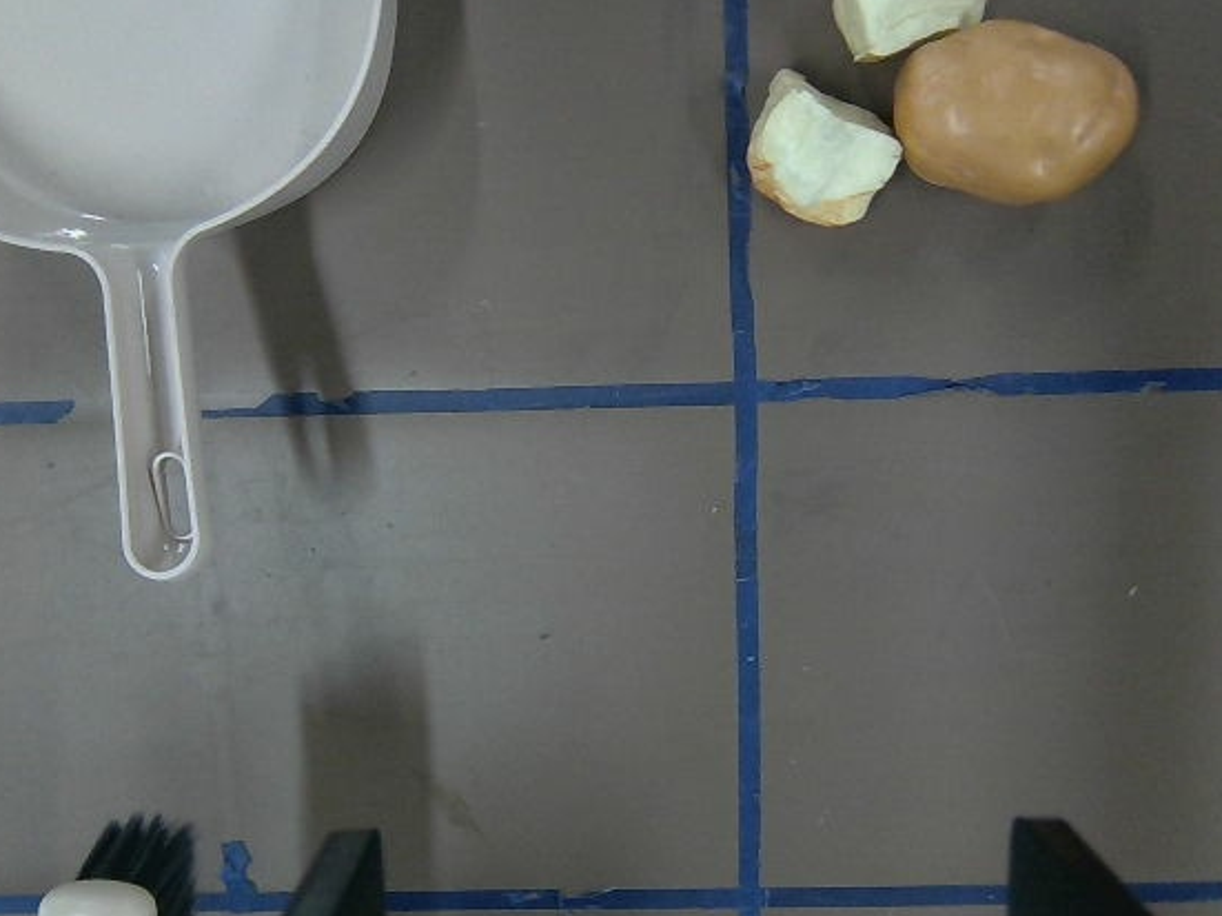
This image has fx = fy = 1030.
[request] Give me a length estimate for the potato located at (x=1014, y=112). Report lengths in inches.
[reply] 3.7
